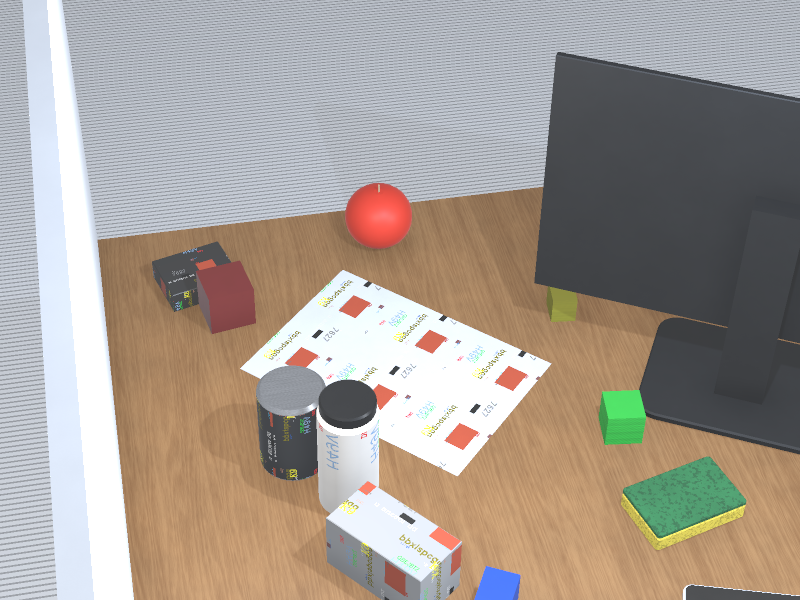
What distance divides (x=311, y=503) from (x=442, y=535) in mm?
184

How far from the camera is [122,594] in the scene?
4.291ft

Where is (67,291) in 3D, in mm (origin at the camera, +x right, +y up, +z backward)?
(-223, 6, -1064)

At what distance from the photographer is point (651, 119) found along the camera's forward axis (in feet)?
5.358

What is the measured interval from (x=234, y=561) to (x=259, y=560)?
0.084 feet

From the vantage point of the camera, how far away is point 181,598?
5.268ft

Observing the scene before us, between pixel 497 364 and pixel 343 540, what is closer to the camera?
pixel 343 540

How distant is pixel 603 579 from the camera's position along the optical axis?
1.631 metres

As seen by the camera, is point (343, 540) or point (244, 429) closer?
point (343, 540)

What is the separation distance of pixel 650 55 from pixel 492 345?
1.705 meters

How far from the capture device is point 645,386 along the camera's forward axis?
1.822m

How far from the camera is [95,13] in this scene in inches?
138.55

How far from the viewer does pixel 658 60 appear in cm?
341.3

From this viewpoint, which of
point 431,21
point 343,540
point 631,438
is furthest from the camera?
point 431,21

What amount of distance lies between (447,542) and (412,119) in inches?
70.01

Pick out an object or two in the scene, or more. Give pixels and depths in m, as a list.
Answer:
- box (183, 273): 1.929 m
- block (622, 417): 1.742 m

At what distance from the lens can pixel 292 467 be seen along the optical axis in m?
1.703

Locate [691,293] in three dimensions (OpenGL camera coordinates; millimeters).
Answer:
(324, 7, -1766)
